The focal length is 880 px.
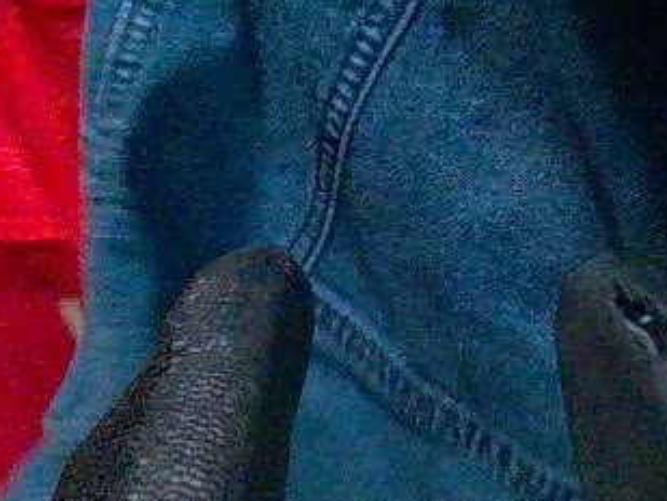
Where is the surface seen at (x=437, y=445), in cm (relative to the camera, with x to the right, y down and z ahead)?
(2.4, 4.6, 20.4)

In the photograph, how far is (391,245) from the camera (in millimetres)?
190

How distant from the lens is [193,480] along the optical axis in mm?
63

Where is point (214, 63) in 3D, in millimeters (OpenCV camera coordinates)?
(-28, -44, 203)

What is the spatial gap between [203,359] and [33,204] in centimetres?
68.1

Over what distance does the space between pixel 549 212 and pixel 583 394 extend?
7.4 cm

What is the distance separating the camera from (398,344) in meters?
0.20

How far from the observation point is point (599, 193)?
155mm

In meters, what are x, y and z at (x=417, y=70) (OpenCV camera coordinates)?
(0.016, -0.035, 0.169)

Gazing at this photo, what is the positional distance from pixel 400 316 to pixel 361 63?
5.8cm

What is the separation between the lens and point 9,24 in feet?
2.28

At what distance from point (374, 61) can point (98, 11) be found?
0.07 m

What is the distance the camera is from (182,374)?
71 millimetres

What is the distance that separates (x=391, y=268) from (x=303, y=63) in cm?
4.9

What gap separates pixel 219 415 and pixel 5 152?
68.2 centimetres

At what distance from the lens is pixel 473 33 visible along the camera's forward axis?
16.0cm

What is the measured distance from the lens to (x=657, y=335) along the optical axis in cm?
7.7

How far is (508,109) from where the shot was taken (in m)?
0.16
